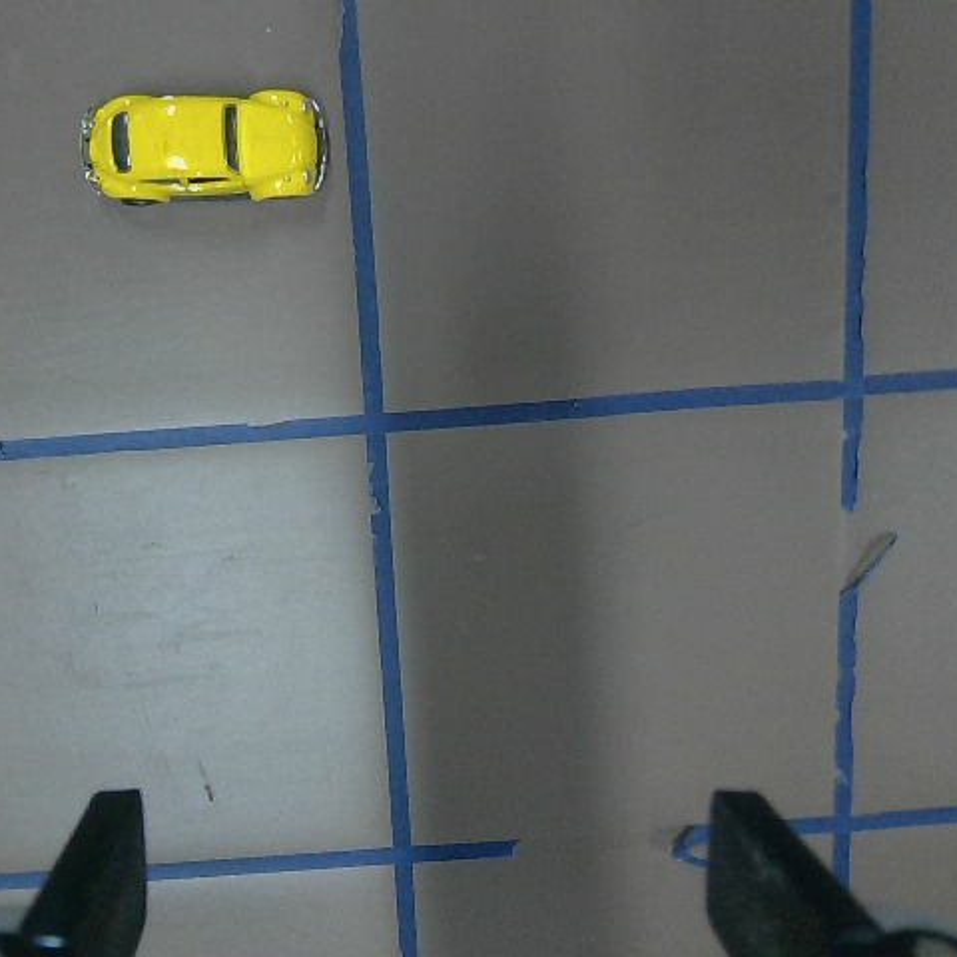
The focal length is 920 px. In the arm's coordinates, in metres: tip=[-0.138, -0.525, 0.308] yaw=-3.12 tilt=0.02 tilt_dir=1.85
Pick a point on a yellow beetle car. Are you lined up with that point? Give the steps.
Yellow beetle car: pixel (260, 144)
Where the gripper would land: (374, 513)
Error right in the image ~ -0.050 m
Error up in the image ~ 0.177 m
Image right, in the arm's axes = (cos(yaw), sin(yaw)) = (cos(-3.12), sin(-3.12)) = (-1.000, -0.022)
Image up, in the arm's axes = (-sin(yaw), cos(yaw)) = (0.022, -1.000)
Move = error right * image right + error up * image up = -0.050 * (-1.000, -0.022) + 0.177 * (0.022, -1.000) = (0.054, -0.176) m
Target = tip + move = (-0.138, -0.525) + (0.054, -0.176) = (-0.084, -0.701) m
Length of the move = sqrt(0.054**2 + (-0.176)**2) = 0.184 m
Lined up (within 0.02 m)? 0.184 >= 0.02, so no
